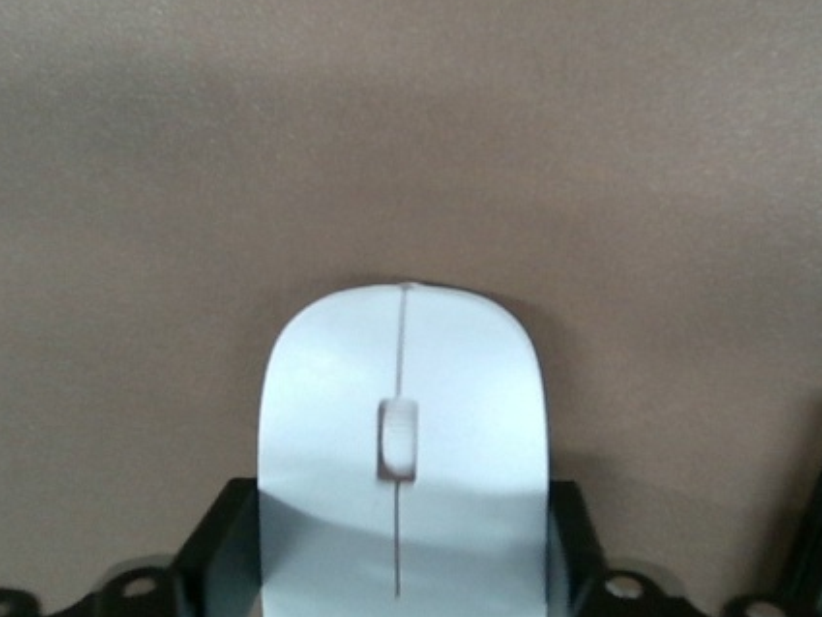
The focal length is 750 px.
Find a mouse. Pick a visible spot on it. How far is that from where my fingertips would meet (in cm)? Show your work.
Where the fingertips would meet: pixel (401, 545), depth ~ 16.4 cm
Mouse: pixel (401, 416), depth ~ 14.1 cm
Ahead = object depth - fingertip depth = 14.1 - 16.4 = -2.3 cm
Right of the fingertips ~ 0.1 cm
Down from the fingertips ~ -3.3 cm
Total distance = sqrt(ahead**2 + right**2 + down**2) = sqrt((-2.3)**2 + 0.1**2 + (-3.3)**2) = 4.0 cm
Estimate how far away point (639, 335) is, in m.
0.150
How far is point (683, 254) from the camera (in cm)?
14.7
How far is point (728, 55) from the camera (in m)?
0.140
